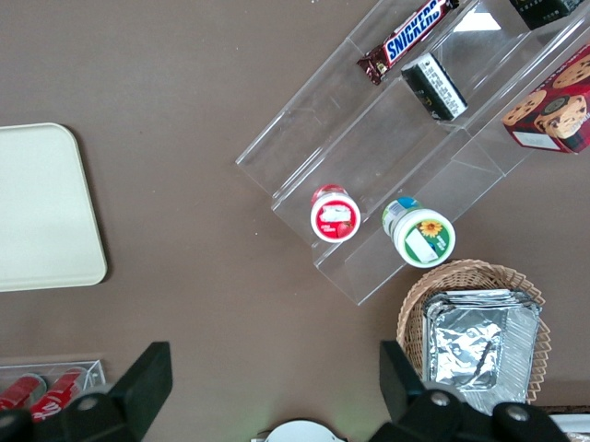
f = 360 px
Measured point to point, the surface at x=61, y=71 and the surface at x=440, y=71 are 52.2 centimetres apart.
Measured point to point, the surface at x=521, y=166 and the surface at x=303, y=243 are 35.9 centimetres apart.
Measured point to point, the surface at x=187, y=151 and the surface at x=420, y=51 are 36.3 centimetres apart.
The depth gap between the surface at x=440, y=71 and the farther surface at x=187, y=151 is 16.8 centimetres.
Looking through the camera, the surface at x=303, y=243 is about 58.1 centimetres away.
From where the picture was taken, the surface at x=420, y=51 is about 47.5 centimetres away.
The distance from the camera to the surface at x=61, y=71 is 51.6 centimetres.
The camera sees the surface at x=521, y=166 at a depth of 54.5 centimetres.
